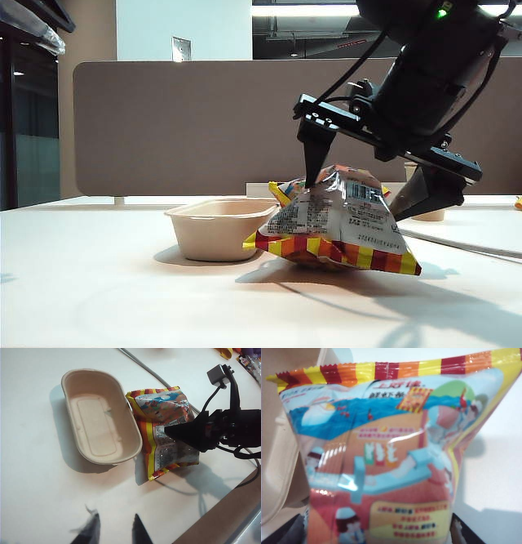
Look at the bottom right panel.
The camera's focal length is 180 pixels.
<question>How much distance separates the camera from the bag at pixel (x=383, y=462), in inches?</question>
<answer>2.5 inches</answer>
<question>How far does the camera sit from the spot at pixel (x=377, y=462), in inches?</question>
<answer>2.5 inches</answer>
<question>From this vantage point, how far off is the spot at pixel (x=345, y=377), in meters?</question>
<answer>0.106 meters</answer>
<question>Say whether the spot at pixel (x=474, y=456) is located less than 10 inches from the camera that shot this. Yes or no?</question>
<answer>Yes</answer>
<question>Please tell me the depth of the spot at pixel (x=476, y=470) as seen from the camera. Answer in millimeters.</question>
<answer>136 millimeters</answer>
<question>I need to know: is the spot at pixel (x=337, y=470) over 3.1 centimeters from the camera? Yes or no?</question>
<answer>Yes</answer>
